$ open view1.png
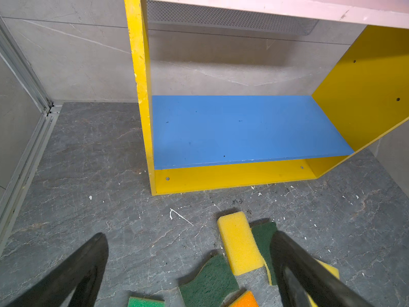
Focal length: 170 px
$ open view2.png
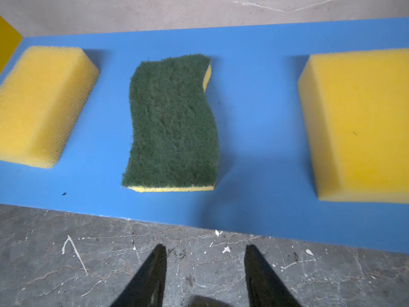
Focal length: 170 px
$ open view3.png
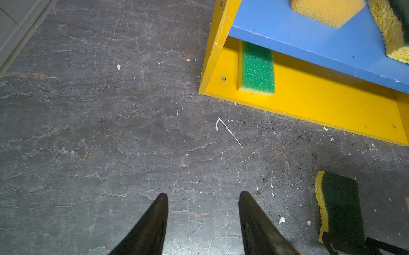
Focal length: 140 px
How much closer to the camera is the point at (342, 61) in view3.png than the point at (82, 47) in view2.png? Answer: 5.4 centimetres
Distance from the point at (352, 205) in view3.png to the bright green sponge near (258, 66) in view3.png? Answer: About 27.9 centimetres
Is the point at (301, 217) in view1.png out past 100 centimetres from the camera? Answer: No
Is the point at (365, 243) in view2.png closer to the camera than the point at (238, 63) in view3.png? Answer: Yes
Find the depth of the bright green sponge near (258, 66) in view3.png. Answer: About 27.8 centimetres
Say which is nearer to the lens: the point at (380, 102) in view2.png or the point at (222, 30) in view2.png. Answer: The point at (380, 102) in view2.png
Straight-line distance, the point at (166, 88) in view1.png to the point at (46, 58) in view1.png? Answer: About 36.7 centimetres
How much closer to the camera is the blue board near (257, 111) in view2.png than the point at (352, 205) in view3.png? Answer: 9.2 centimetres
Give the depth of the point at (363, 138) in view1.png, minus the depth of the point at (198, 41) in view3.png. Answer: 12.9 centimetres
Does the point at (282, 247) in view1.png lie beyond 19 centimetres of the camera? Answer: No
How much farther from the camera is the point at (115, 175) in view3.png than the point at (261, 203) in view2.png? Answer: 8.6 centimetres
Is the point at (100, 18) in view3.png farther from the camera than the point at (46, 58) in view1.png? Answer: No
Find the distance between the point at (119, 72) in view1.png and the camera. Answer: About 53.5 centimetres
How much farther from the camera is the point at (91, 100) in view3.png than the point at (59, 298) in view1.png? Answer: 17.6 centimetres
